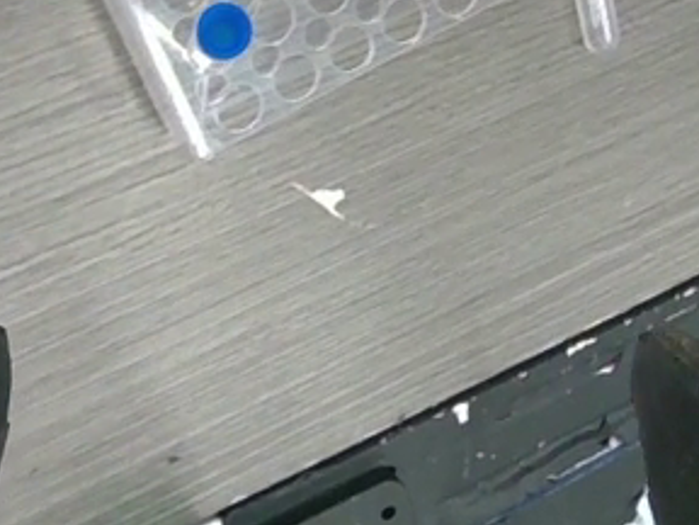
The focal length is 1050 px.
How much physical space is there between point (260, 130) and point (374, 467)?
147 millimetres

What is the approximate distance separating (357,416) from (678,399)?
275 millimetres

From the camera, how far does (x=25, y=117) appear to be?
308 millimetres

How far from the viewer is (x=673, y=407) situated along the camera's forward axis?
132 millimetres

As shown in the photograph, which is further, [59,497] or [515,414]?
[515,414]

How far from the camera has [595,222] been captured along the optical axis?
0.41 m

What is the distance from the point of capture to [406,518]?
418 millimetres

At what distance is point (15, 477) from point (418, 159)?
0.571 ft

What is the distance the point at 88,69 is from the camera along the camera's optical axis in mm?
311

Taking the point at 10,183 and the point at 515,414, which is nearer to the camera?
the point at 10,183

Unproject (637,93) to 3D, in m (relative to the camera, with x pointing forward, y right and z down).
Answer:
(0.399, 0.110, -0.065)

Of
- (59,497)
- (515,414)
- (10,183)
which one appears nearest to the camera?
(10,183)

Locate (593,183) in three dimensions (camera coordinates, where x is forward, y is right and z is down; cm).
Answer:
(40.6, 9.4, -3.1)

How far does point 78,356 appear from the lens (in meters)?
0.34

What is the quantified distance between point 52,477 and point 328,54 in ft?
0.56

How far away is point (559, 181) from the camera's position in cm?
39.9

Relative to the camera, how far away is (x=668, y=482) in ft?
0.44

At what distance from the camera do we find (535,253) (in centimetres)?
40.7

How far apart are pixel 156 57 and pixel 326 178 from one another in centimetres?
7.7

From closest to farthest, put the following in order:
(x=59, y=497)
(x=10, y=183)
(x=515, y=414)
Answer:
(x=10, y=183)
(x=59, y=497)
(x=515, y=414)

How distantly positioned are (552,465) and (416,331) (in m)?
0.10

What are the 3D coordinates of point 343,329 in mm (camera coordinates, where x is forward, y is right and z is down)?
(383, -2, 24)
